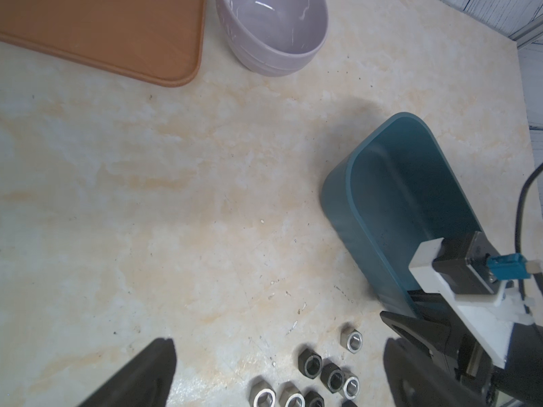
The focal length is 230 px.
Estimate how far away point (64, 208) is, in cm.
18.7
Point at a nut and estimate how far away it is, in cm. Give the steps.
Position in the image: (331, 377)
Edges: (323, 368), (342, 387)
Span in the image = sqrt((342 - 323)**2 + (387 - 368)**2) = 27 px
Physical span ~ 2.9 cm
Depth = focal length * physical span / span in the image = 230 * 2.9 / 27 = 24.7 cm
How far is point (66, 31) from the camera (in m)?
0.197
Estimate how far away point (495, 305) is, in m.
0.153
